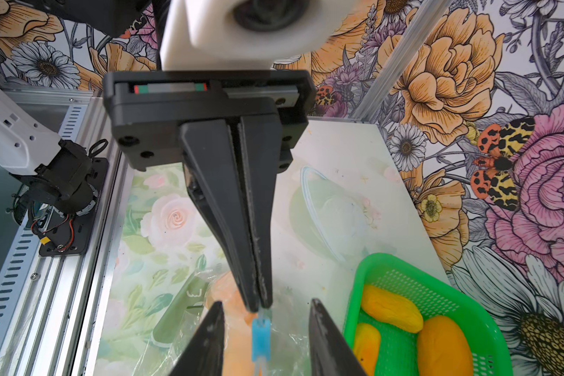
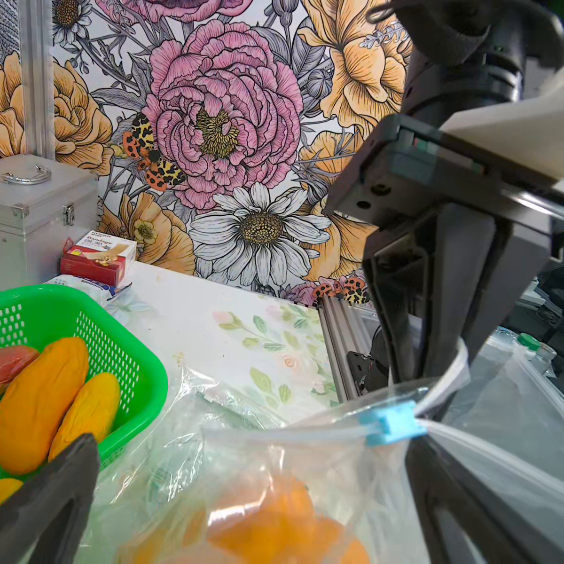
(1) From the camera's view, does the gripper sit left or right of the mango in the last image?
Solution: Right
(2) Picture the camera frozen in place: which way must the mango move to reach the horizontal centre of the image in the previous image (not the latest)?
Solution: Left
